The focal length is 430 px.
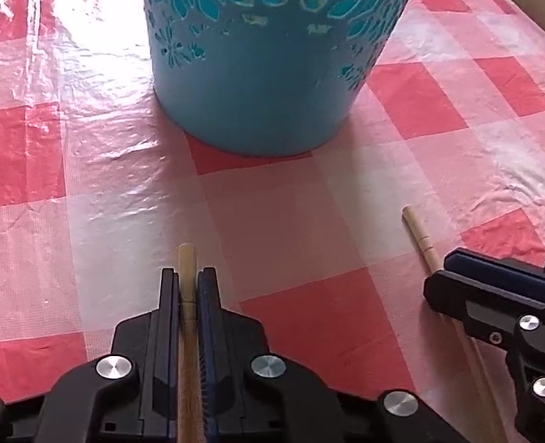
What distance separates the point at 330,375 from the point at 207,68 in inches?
4.65

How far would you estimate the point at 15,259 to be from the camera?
5.42 inches

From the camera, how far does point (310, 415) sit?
6.9 centimetres

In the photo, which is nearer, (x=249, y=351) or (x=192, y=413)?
(x=249, y=351)

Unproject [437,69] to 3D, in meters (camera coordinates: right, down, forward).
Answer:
(0.112, -0.094, 0.256)

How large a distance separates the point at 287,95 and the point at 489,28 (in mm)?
262

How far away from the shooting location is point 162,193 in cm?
16.8

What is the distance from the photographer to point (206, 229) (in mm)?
165

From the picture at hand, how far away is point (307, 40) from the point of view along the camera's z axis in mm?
131

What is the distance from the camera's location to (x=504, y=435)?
143 millimetres

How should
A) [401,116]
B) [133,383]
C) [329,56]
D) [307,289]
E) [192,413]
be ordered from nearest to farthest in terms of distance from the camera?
[133,383]
[192,413]
[329,56]
[307,289]
[401,116]

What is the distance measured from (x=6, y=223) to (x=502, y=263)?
7.67 inches

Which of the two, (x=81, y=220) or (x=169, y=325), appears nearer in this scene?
(x=169, y=325)

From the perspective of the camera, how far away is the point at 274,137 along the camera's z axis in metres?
0.177

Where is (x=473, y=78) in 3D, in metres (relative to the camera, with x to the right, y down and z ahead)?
(0.142, -0.090, 0.261)

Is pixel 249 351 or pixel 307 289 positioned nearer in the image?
pixel 249 351

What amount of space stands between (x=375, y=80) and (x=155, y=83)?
0.413 feet

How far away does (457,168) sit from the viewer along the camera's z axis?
213mm

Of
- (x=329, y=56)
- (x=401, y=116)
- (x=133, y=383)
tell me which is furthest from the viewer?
(x=401, y=116)

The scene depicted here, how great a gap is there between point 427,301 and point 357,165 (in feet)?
0.231

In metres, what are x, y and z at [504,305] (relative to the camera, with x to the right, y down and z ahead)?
(0.085, 0.032, 0.138)

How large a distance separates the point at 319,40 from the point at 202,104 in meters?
0.056

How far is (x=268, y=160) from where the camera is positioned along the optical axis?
18.9 cm
